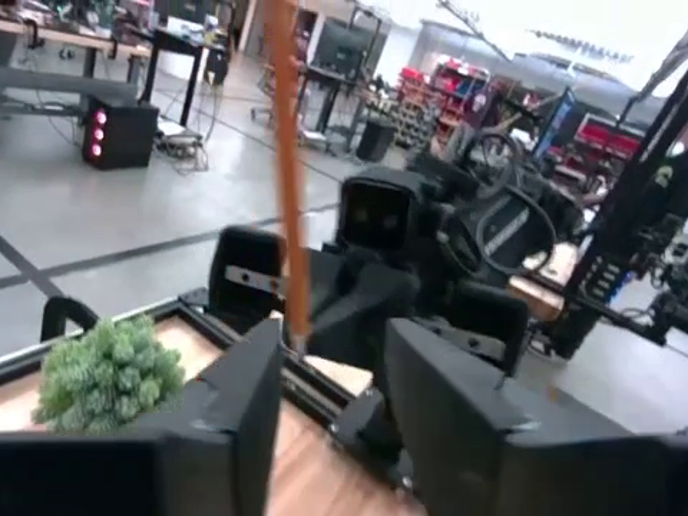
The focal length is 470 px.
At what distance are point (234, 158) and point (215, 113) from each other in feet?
3.38

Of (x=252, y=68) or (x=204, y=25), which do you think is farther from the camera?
(x=252, y=68)

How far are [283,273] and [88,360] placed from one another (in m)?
0.24

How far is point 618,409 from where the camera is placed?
284.9 centimetres

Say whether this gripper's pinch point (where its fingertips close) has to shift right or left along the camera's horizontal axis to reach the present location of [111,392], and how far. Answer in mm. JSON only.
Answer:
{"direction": "left", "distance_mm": 214}

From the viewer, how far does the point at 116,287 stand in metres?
2.19

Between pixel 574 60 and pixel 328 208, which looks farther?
pixel 574 60

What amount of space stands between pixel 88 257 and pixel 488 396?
2630 millimetres

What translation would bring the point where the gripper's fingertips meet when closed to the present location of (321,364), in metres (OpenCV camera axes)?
(-0.037, 0.151, 0.634)

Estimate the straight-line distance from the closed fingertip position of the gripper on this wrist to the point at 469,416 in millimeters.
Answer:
46

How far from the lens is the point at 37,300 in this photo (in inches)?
74.85

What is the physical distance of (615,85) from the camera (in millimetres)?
5090

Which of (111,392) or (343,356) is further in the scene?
(111,392)

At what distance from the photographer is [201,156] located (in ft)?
14.57

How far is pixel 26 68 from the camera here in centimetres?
305.5

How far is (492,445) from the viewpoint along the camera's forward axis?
62 mm

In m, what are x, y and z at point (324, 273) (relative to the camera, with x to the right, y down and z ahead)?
(-0.013, 0.009, 0.284)

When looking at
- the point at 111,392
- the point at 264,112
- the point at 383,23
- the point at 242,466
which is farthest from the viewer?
the point at 264,112

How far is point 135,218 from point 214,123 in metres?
2.61

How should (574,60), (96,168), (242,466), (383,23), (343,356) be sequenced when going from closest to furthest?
(242,466) → (343,356) → (96,168) → (574,60) → (383,23)

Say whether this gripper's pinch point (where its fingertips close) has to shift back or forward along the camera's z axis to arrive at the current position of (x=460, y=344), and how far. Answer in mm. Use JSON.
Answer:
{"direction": "forward", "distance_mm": 154}

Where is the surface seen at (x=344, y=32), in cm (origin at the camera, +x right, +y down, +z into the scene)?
(-0.3, -263.0, 543.2)

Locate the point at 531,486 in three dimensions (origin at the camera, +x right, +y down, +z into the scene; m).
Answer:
(0.021, 0.026, 0.054)

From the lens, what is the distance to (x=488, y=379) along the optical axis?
0.249ft

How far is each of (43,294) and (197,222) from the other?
129.9 centimetres

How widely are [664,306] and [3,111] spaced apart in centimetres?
381.7

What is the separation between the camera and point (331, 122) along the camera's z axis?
5.91 meters
